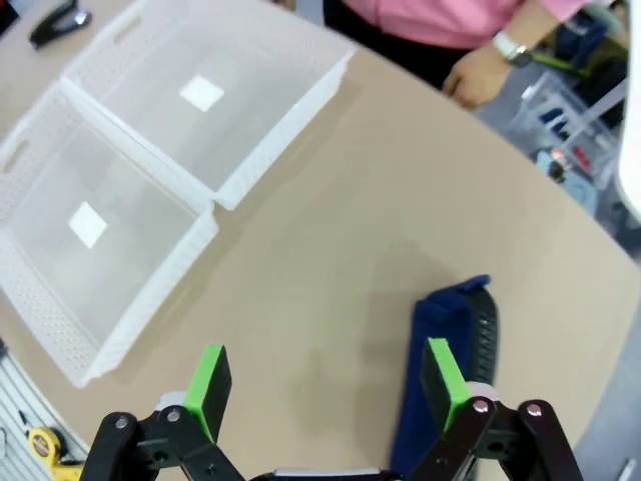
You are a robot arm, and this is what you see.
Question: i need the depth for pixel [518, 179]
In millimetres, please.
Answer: 394 mm

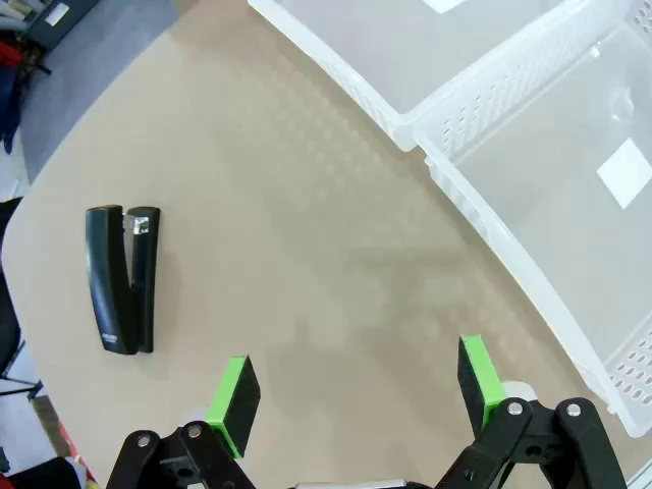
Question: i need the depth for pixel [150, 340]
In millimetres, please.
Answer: 272 mm

